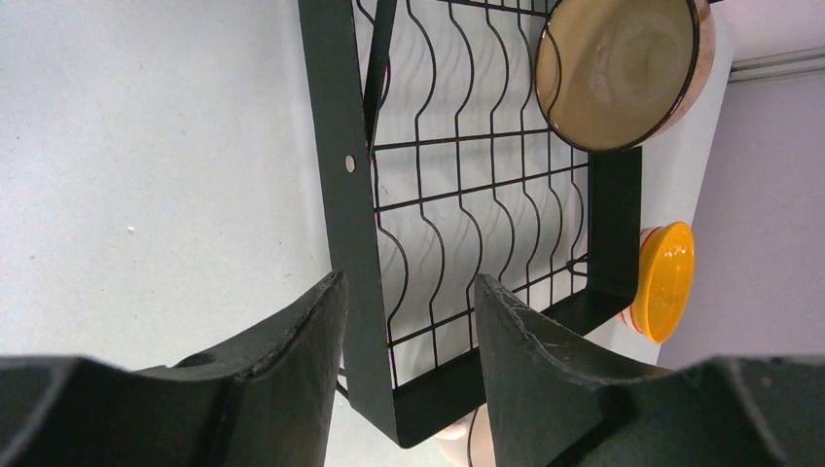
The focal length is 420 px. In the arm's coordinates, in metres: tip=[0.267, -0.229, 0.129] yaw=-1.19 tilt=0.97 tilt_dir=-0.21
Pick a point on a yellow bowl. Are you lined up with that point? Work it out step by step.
Yellow bowl: pixel (668, 252)
Spot straight below the gripper: (279, 244)
Gap right in the image ≈ 0.376 m
Gap up in the image ≈ -0.037 m
Image right, in the arm's axes = (cos(yaw), sin(yaw)) = (cos(-1.19), sin(-1.19)) = (0.372, -0.928)
Image up, in the arm's axes = (-sin(yaw), cos(yaw)) = (0.928, 0.372)
Move = gap right × image right + gap up × image up = 0.376 × (0.372, -0.928) + (-0.037) × (0.928, 0.372) = (0.106, -0.363) m
Target = tip + move = (0.267, -0.229) + (0.106, -0.363) = (0.373, -0.592) m
Length of the move = √(0.106² + (-0.363)²) = 0.378 m
Lined up (within 0.02 m)? 0.378 ≥ 0.02, so no
